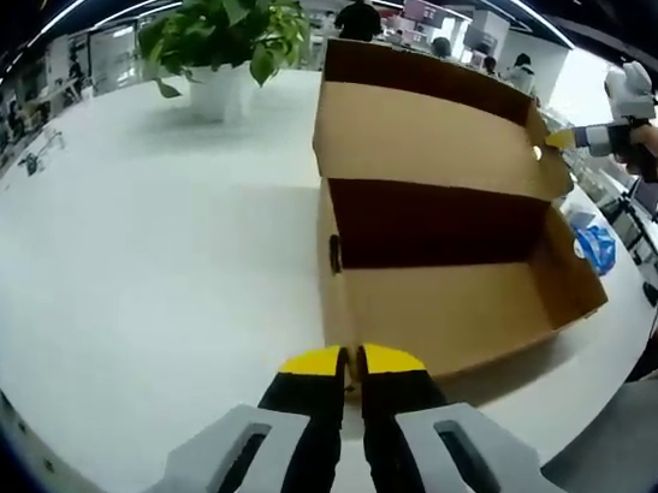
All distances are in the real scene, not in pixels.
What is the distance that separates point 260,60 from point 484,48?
3883mm

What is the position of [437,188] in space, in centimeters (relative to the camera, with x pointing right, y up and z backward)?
(9.4, 5.1, -20.3)

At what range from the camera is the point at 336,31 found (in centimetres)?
201.8

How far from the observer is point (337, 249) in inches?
5.94

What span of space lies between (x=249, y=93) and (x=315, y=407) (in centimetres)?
56.7

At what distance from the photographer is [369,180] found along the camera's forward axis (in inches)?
7.77

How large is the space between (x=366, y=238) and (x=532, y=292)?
0.750 feet

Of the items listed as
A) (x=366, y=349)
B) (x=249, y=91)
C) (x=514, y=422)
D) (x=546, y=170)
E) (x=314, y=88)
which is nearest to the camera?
(x=366, y=349)

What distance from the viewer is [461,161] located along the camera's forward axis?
22.7 cm

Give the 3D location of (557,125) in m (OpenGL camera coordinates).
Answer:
(4.062, 2.148, -2.756)

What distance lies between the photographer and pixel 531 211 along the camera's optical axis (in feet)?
0.744

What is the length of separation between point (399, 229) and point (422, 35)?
3.610 metres

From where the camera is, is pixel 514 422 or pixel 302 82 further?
pixel 302 82

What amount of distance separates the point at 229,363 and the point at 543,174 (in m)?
0.414

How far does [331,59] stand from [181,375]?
0.332 m

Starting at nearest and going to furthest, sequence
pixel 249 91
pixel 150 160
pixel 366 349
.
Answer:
1. pixel 366 349
2. pixel 150 160
3. pixel 249 91

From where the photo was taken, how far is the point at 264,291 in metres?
0.226

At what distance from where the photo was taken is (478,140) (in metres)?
0.239

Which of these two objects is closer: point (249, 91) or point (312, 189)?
point (312, 189)

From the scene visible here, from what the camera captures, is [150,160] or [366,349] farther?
[150,160]

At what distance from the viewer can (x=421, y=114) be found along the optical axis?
238 millimetres

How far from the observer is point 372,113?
0.230 metres

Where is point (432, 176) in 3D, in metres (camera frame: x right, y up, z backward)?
(0.093, 0.064, -0.211)
